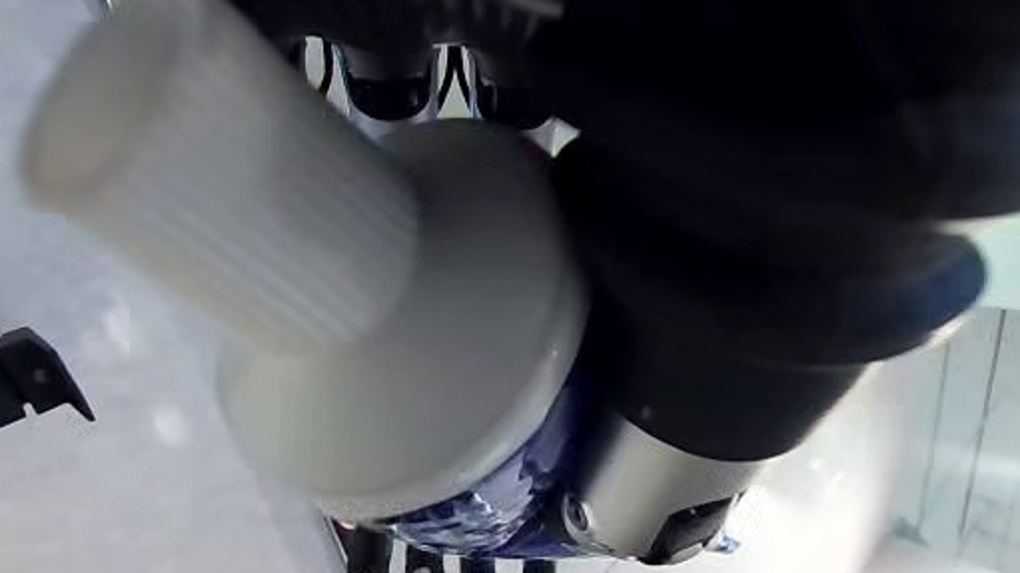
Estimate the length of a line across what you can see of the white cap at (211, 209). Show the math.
True span ≈ 2.5 cm
Opposite edges: (165, 282), (299, 76)
Span in the image = √((299 - 165)² + (282 - 76)²) = 246 px
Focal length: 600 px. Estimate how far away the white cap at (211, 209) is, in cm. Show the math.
Distance = focal length × true span / span in the image = 600 × 2.5 / 246 = 6.1 cm
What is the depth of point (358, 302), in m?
0.071
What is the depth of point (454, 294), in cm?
7.4
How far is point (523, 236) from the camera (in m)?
0.075
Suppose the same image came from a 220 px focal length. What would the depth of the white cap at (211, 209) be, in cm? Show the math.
Distance = focal length × true span / span in the image = 220 × 2.5 / 246 = 2.2 cm
